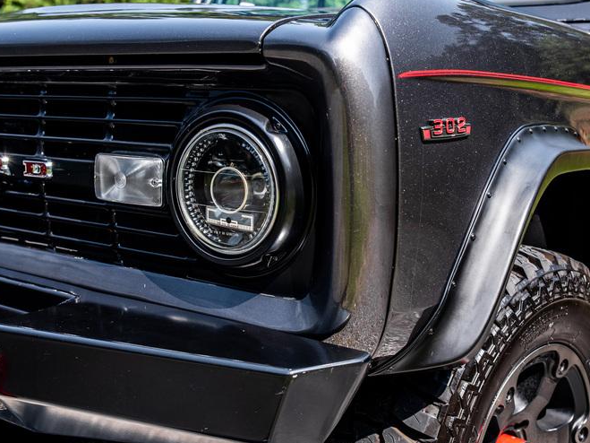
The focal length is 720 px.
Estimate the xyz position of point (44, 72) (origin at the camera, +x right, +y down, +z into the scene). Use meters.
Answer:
(-0.55, -0.33, 1.58)

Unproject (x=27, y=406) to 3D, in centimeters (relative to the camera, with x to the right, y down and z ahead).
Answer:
(-49, 34, 135)

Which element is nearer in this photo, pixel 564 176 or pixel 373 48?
pixel 373 48

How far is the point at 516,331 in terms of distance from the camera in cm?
153

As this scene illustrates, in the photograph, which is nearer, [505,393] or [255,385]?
[255,385]

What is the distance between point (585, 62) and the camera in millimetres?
1925

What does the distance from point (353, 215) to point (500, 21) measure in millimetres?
654

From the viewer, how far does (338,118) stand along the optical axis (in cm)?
125

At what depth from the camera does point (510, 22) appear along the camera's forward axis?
163cm

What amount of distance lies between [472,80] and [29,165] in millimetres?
1003

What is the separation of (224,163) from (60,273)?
1.70 ft

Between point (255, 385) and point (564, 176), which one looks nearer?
point (255, 385)

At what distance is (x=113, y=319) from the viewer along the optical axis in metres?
1.39

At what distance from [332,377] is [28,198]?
904 mm

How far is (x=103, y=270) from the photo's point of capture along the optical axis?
1.58 metres

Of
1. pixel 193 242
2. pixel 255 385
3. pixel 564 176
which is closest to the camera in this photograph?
pixel 255 385

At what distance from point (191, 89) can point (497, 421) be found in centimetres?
102

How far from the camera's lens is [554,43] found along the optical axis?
1773 millimetres

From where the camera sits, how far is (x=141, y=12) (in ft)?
5.74

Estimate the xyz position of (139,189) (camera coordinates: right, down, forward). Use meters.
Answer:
(-0.32, -0.07, 1.50)

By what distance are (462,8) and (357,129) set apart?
0.46 metres

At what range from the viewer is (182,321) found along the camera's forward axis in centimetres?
137

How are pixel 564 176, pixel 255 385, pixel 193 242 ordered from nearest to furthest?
pixel 255 385, pixel 193 242, pixel 564 176
